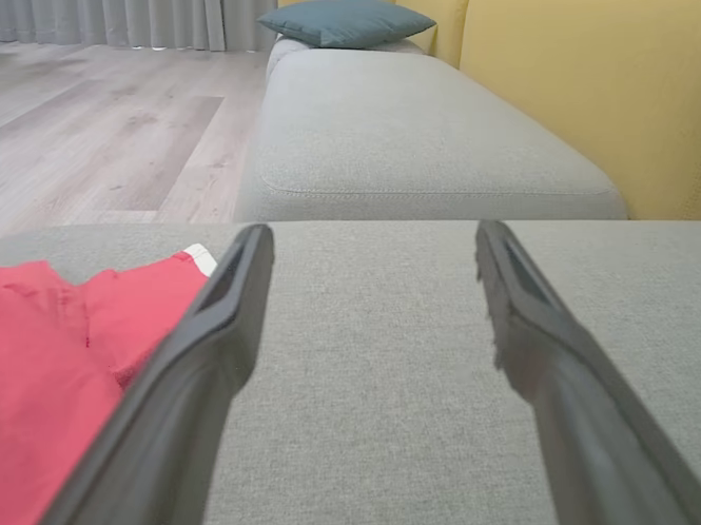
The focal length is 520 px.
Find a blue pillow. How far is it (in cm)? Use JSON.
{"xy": [350, 21], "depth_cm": 171.2}
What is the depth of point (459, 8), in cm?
170.0
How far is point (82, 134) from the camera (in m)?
1.806
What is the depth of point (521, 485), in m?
0.246
